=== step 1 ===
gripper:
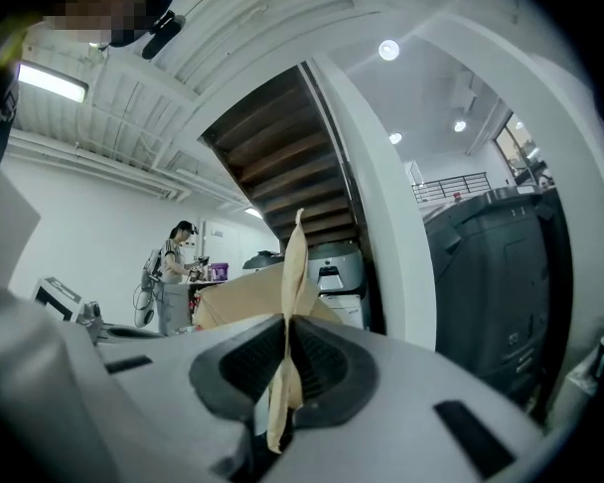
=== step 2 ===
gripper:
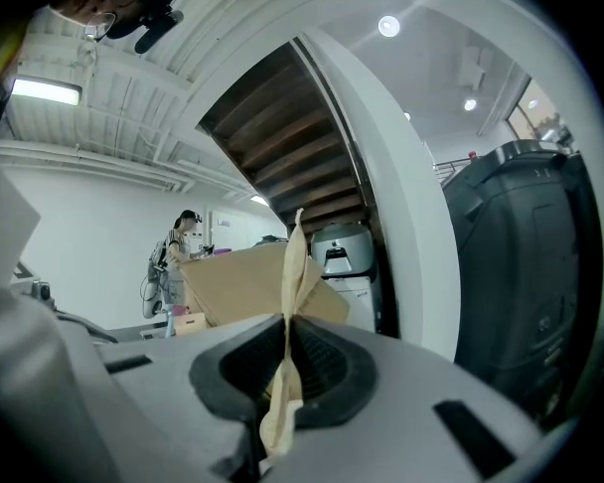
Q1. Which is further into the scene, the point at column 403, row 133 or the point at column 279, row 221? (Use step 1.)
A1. the point at column 403, row 133

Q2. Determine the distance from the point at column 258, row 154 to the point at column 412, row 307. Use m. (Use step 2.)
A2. 1.9 m

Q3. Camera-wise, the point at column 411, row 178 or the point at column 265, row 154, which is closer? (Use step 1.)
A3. the point at column 265, row 154

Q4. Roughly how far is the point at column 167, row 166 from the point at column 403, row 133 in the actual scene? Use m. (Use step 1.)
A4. 6.4 m

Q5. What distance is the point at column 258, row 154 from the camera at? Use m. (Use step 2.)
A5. 1.5 m

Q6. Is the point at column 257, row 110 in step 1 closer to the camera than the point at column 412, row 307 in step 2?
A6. no

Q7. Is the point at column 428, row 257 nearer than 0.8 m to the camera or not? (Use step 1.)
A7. yes

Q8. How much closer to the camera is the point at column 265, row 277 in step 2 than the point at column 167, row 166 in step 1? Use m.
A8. 1.0 m

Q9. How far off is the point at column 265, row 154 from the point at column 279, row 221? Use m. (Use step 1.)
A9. 1.0 m

